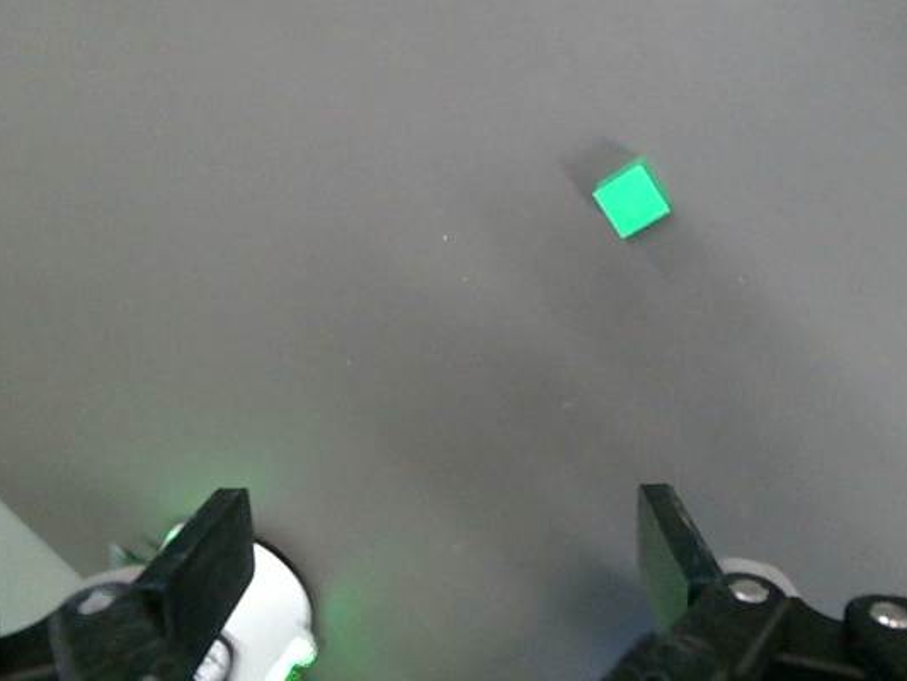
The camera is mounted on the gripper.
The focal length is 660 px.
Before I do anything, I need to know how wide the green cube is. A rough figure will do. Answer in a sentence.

The breadth of the green cube is about 38 millimeters.

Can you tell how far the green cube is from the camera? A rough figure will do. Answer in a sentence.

In camera coordinates, the green cube has a depth of 417 millimeters.

